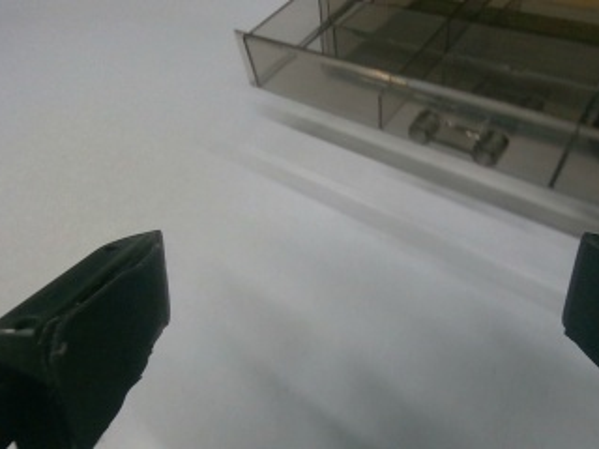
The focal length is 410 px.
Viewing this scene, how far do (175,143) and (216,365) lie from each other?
5.65 inches

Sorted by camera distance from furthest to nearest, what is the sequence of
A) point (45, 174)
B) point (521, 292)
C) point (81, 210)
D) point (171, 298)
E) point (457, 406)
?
1. point (45, 174)
2. point (81, 210)
3. point (171, 298)
4. point (521, 292)
5. point (457, 406)

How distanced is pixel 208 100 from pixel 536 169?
206 millimetres

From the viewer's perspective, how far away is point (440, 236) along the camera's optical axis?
0.176 meters

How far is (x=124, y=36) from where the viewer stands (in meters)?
0.353

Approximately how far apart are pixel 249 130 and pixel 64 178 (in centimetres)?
10.9

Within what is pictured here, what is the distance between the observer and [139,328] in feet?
0.251

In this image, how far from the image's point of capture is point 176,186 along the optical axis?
0.726ft

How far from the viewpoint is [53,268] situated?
0.196 m

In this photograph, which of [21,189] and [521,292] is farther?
[21,189]

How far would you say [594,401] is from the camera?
12.5 centimetres

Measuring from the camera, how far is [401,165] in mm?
208

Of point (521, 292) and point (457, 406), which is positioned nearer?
point (457, 406)

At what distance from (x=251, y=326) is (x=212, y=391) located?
0.028 m

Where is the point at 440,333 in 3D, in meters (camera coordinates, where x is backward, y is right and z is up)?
(-0.148, 0.053, -0.041)

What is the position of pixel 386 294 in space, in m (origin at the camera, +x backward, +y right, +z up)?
(-0.161, 0.035, -0.028)

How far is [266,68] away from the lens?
0.196 m

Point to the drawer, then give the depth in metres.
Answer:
[489,113], 0.137 metres
